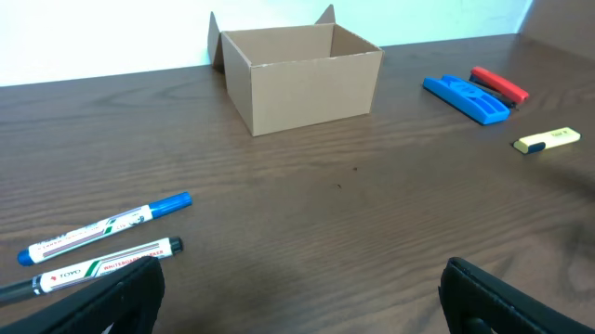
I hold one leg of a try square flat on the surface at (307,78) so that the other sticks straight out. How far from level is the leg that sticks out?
3°
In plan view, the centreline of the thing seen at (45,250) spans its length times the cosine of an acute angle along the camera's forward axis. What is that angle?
54°
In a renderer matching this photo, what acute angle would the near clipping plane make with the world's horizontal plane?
50°
